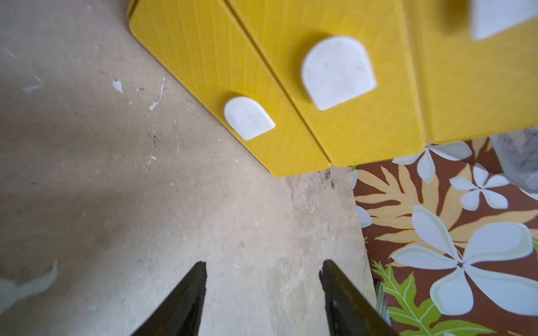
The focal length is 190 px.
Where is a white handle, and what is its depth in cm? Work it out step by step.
Pixel: (337, 77)
Endpoints: (323, 40), (348, 100)
Size in pixels = √((348 - 323)² + (100 - 40)²) = 65 px
Actual size ≈ 3.2 cm
Depth = focal length · actual size / size in pixels = 190 · 3.2 / 65 = 9.4 cm
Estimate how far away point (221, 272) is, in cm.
15.7
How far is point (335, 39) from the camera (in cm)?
9.1
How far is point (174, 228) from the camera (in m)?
0.134
